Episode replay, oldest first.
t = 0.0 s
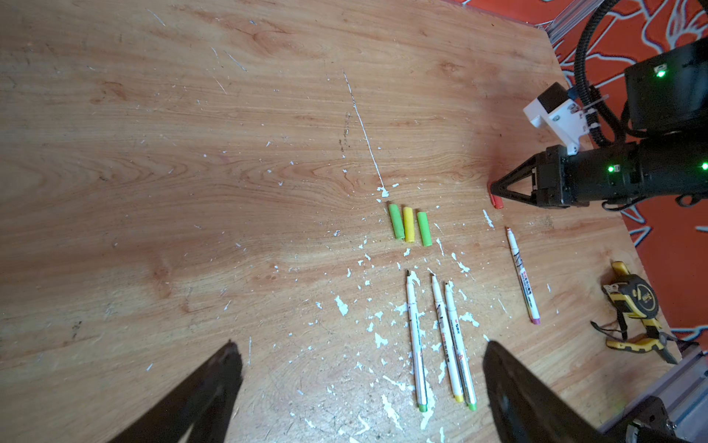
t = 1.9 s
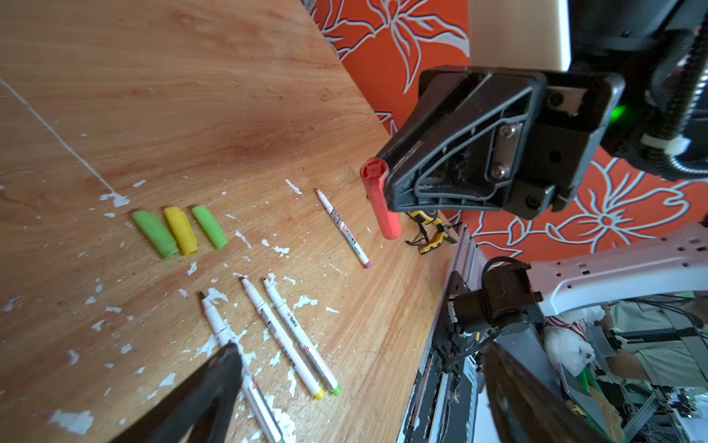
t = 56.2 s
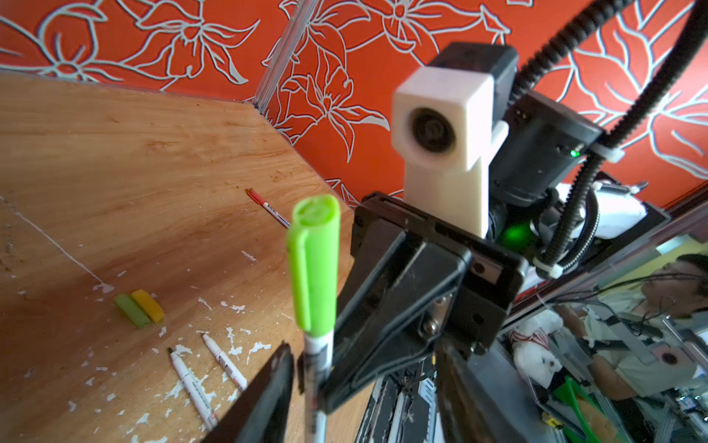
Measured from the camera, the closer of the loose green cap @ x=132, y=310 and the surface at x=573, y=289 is the loose green cap @ x=132, y=310.
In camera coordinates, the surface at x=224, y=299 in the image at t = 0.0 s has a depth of 23.2 cm.
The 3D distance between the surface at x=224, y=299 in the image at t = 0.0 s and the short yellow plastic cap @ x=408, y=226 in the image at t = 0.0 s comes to 21.5 cm.
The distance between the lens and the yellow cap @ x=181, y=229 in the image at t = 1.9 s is 21.8 cm.
